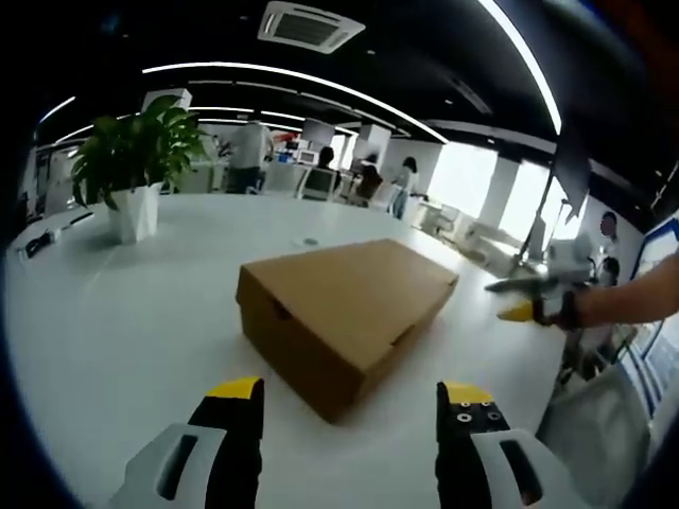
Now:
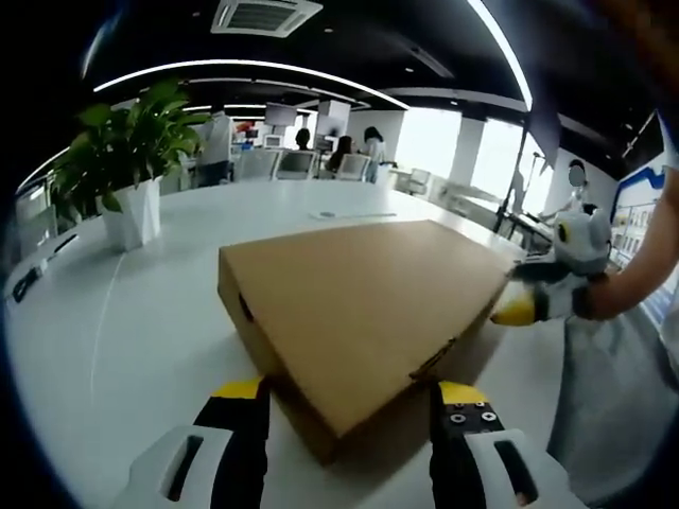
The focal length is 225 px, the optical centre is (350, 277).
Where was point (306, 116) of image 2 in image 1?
[347, 136]
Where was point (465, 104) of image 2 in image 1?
[501, 143]
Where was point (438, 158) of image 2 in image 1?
[470, 196]
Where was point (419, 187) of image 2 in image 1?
[447, 223]
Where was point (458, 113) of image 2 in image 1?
[494, 153]
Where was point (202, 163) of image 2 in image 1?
[234, 166]
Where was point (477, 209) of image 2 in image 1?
[497, 253]
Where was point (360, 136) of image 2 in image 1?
[398, 165]
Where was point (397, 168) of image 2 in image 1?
[428, 201]
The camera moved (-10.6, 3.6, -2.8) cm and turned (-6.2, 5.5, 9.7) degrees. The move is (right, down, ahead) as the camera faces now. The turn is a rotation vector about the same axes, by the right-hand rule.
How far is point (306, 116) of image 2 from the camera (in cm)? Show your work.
In image 1: (347, 136)
Lens distortion: too large to triangulate
Depth ≈ 517.4 cm
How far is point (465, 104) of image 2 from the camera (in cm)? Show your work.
In image 1: (501, 143)
Lens distortion: too large to triangulate
Depth ≈ 317.5 cm
